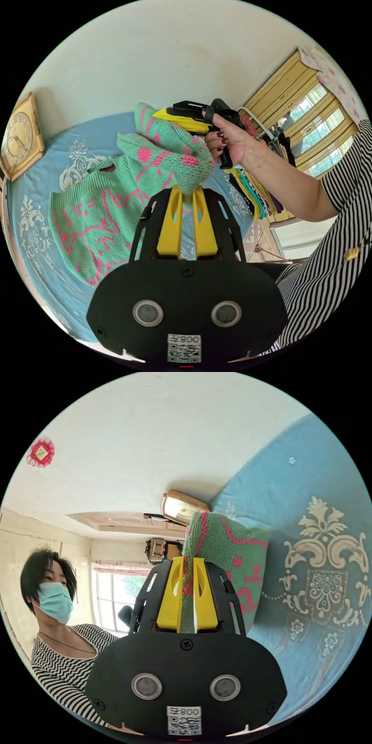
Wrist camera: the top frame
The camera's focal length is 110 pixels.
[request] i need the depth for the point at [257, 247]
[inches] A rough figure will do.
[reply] Approximately 55 in
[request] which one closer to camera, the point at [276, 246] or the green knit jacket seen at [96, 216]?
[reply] The green knit jacket seen at [96, 216]
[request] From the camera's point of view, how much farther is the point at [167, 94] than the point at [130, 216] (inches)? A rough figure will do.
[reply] Approximately 11 in
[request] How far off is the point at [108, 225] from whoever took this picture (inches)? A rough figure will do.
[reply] Approximately 11 in
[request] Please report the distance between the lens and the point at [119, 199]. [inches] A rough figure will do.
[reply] Approximately 13 in
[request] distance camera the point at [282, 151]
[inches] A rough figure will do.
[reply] Approximately 24 in
